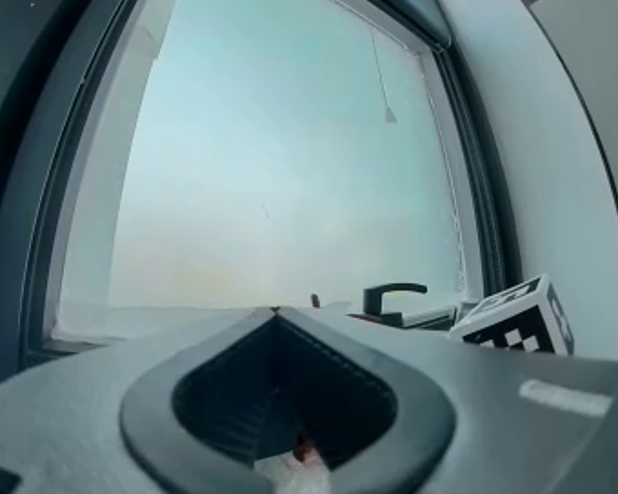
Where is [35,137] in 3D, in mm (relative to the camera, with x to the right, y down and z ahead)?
(-207, -72, 137)

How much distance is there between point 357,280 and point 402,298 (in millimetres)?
120

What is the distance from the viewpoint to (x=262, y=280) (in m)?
0.34

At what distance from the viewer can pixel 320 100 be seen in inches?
17.21

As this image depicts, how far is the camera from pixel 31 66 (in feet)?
0.38

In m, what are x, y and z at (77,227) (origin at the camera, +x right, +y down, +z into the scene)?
(-0.229, -0.008, 0.220)

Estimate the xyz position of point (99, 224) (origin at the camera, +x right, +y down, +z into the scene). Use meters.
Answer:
(-0.212, -0.014, 0.234)

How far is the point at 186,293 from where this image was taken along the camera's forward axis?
0.938 ft

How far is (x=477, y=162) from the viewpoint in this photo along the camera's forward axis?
0.63 m

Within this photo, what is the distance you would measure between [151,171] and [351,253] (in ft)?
1.01

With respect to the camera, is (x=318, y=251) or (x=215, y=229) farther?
(x=318, y=251)

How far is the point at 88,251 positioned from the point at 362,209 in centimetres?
39.5

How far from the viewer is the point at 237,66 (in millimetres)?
343

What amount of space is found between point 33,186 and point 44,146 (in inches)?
1.31

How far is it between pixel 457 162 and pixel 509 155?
151mm

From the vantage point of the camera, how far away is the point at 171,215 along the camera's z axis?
280 mm

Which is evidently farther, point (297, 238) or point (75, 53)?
point (297, 238)

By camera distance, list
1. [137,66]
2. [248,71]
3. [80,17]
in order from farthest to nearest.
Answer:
[248,71] > [137,66] > [80,17]

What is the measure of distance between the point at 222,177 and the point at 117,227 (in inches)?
5.43

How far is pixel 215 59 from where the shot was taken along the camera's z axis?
12.64 inches

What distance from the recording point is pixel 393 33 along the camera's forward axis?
620mm

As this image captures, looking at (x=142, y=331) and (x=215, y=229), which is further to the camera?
(x=215, y=229)

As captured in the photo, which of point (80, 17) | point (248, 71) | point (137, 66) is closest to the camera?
point (80, 17)
